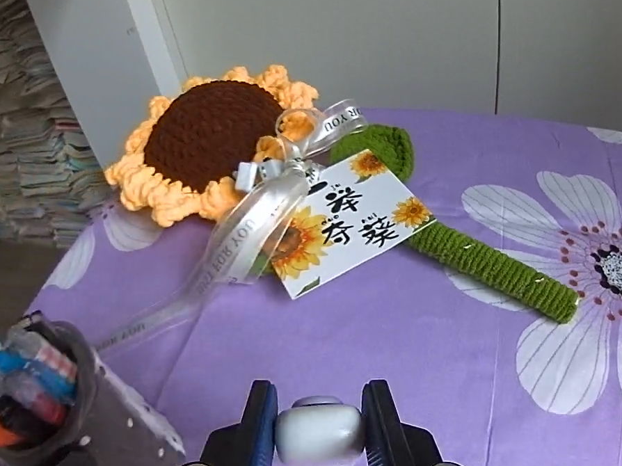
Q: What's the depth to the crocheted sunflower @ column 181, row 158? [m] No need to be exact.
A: roughly 0.34 meters
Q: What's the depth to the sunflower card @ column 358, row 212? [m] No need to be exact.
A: roughly 0.29 meters
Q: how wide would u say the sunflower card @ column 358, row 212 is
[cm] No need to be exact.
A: roughly 11 centimeters
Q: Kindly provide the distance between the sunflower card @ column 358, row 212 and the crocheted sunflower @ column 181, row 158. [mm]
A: roughly 158 millimeters
